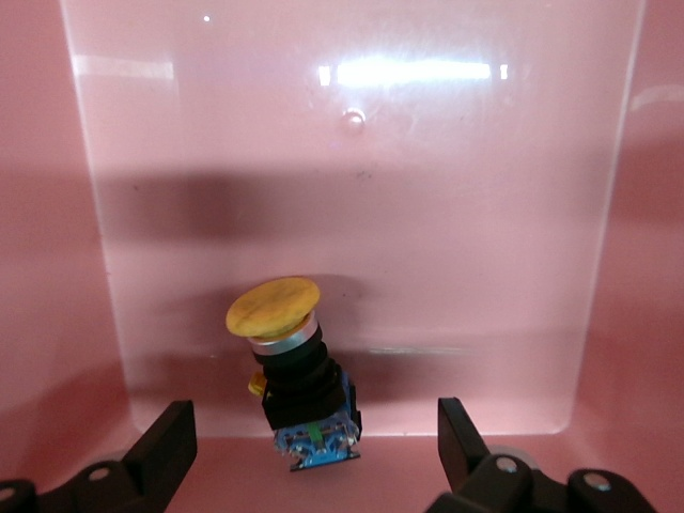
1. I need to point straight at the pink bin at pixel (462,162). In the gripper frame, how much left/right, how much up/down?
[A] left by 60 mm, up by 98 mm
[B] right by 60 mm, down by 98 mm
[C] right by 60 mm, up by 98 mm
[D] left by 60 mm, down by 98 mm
[C] right by 60 mm, up by 98 mm
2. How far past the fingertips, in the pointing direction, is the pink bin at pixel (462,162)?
20 mm.
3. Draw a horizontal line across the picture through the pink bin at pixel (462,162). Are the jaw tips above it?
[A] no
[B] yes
[A] no
